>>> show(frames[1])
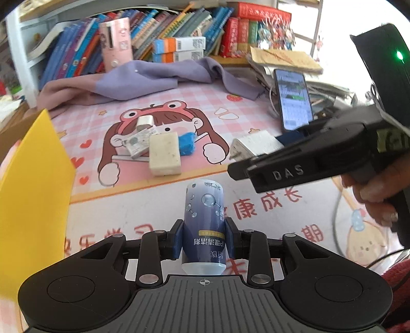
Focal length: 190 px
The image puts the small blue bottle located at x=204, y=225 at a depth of 0.127 m.
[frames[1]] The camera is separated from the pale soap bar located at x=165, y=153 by 0.236 m.
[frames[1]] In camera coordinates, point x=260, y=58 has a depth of 0.389 m.
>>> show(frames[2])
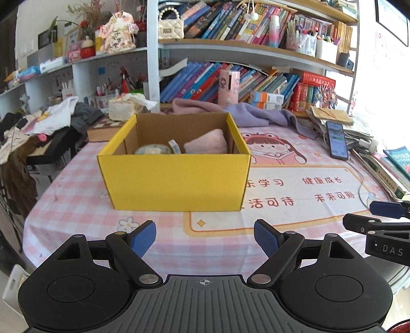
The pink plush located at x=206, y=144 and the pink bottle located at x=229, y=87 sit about 0.411 m from each other.
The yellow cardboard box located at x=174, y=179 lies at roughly 0.293 m from the camera.
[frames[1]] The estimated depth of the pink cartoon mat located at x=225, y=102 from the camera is 0.399 m.
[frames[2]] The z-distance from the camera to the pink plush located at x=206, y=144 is 0.401 m.
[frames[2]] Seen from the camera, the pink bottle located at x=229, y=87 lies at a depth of 0.686 m.
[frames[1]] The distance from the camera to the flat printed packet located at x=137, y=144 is 0.266 m.
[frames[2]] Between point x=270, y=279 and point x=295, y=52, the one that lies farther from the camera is point x=295, y=52.
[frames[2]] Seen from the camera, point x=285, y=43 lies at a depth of 0.640 m.
